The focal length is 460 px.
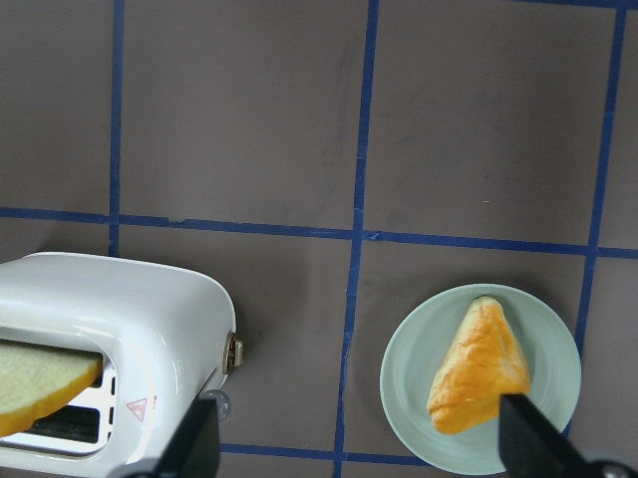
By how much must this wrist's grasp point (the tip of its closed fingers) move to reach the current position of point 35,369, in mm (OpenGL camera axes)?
(-200, -28, -140)

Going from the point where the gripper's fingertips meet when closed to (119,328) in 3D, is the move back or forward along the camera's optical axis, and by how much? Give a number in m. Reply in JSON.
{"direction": "forward", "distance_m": 0.155}

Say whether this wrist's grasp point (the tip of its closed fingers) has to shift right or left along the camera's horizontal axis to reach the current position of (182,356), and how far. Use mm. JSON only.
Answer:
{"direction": "left", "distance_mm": 114}

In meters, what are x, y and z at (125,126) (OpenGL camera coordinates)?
(-0.198, 0.108, -0.455)

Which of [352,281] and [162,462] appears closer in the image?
[162,462]

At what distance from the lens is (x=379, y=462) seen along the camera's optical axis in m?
0.494

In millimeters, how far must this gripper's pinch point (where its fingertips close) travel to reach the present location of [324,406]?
349

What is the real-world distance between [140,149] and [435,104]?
11.59 inches

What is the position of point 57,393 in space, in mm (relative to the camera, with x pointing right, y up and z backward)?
(-164, -97, -281)

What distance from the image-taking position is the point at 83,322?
1.027 ft

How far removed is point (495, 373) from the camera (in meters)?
0.432

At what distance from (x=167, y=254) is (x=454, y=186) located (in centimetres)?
29.7

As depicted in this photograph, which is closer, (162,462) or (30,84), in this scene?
(162,462)

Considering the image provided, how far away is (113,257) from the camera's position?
18.53 inches

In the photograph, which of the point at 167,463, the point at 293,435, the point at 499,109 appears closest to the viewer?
the point at 167,463

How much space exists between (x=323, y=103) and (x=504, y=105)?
6.96 inches

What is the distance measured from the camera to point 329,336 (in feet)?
1.569

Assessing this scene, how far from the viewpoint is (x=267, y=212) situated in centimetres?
46.4

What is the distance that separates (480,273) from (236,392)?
0.928 ft

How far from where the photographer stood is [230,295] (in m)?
0.474

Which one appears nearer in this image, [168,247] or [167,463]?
[167,463]

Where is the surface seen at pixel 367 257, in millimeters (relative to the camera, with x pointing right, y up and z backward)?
(43, -22, -468)

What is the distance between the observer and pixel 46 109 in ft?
1.488

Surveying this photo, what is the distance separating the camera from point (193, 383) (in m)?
0.343

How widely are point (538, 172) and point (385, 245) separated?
16.8cm

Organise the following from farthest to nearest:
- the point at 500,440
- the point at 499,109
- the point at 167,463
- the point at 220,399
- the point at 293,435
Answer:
the point at 293,435
the point at 499,109
the point at 220,399
the point at 500,440
the point at 167,463
